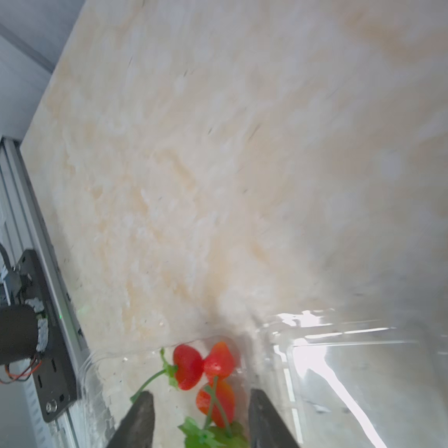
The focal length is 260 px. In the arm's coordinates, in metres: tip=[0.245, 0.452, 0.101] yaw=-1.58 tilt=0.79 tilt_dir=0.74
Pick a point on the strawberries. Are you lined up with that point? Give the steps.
Strawberries: pixel (197, 368)
Going straight down, the gripper lands at: (280, 340)
Offset right in the image: about -0.048 m
Offset up in the image: about -0.019 m
Image right, in the arm's axes = (cos(yaw), sin(yaw)) = (cos(-1.58), sin(-1.58)) = (-0.009, -1.000)
Image up, in the arm's axes = (-sin(yaw), cos(yaw)) = (1.000, -0.009)
Move = offset right * image right + offset up * image up = -0.048 * (-0.009, -1.000) + (-0.019) * (1.000, -0.009) = (-0.019, 0.048) m
Goal = tip + move = (0.245, 0.452) + (-0.019, 0.048) = (0.226, 0.500) m
Length of the move = sqrt((-0.019)^2 + 0.048^2) = 0.052 m
Lined up (within 0.02 m)? 0.052 >= 0.02, so no
